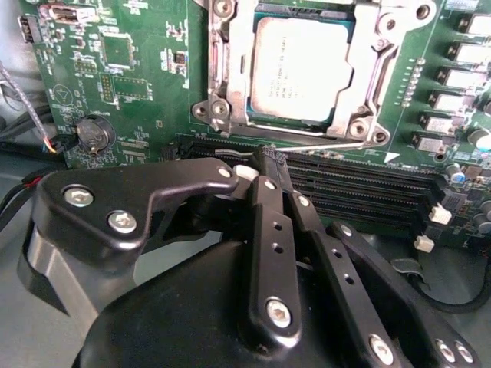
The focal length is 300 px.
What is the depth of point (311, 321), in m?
0.07
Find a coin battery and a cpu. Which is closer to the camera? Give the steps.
Coin battery: pixel (94, 131), depth ≈ 17.9 cm
Cpu: pixel (304, 70), depth ≈ 13.6 cm
Depths: 13.6 < 17.9
Answer: cpu
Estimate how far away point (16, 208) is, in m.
0.17
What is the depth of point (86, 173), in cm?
8.0
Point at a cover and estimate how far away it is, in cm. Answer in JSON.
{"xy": [238, 73], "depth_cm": 14.3}
